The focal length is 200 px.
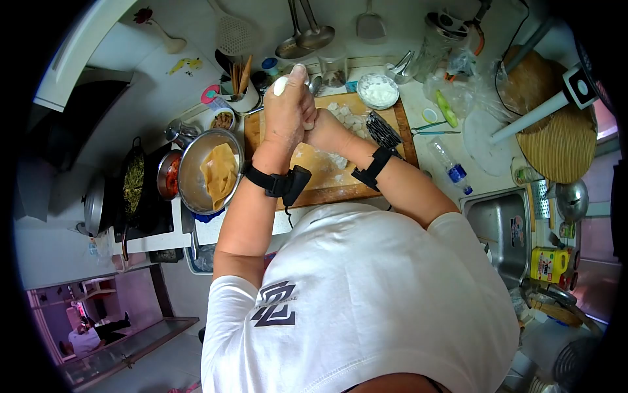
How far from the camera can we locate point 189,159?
0.617m

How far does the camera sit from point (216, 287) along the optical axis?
0.246 meters

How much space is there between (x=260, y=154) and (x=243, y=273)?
181 millimetres

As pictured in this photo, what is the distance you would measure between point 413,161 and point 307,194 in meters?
0.358

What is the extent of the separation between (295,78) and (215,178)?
1.880ft

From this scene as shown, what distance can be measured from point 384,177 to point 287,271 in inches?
8.58

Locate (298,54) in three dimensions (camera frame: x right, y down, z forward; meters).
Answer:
(-0.072, -0.516, 0.517)

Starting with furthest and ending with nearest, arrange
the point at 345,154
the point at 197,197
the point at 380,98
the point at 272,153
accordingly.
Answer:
1. the point at 197,197
2. the point at 380,98
3. the point at 345,154
4. the point at 272,153

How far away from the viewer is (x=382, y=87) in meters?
0.555

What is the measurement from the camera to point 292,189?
34.3 cm

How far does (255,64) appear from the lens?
0.574 m

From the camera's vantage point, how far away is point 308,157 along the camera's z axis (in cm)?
60.8

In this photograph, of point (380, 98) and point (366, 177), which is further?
point (380, 98)

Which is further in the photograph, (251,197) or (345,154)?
(345,154)

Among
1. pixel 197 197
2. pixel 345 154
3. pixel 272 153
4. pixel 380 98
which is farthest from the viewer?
pixel 197 197

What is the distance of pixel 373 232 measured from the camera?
0.254 metres

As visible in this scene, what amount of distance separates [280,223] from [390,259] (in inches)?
19.29

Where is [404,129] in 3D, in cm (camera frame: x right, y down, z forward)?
(27.8, -27.0, 58.6)

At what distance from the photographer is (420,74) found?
572 millimetres

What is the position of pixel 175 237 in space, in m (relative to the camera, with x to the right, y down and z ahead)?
(-0.647, 0.118, 0.721)

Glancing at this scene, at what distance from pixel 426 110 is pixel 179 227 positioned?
1.093m

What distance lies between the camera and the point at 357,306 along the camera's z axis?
0.594 ft

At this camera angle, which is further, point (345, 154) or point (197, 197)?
point (197, 197)
